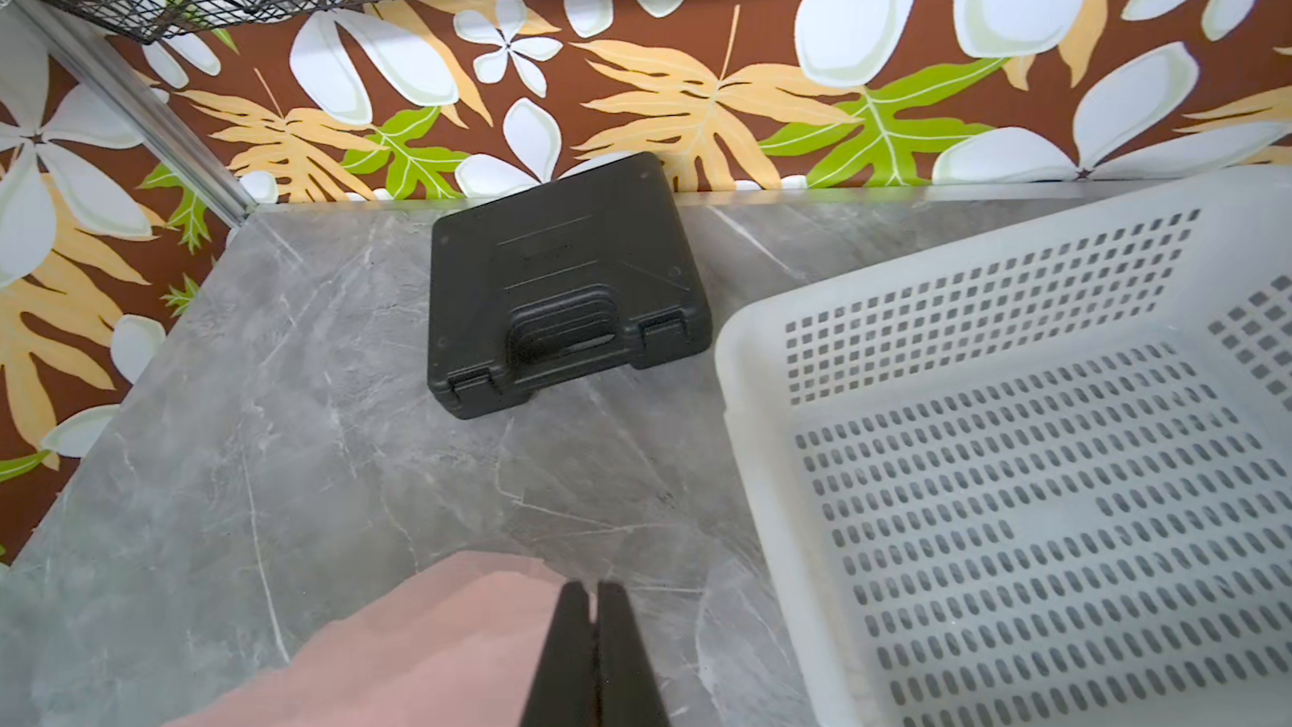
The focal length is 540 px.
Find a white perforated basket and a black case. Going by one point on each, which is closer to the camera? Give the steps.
White perforated basket: pixel (1044, 421), depth ≈ 35.8 cm
Black case: pixel (567, 291), depth ≈ 44.1 cm
Comparison: 35.8 < 44.1
Closer: white perforated basket
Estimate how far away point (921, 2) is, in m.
0.40
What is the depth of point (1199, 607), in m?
0.29
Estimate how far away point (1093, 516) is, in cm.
32.4
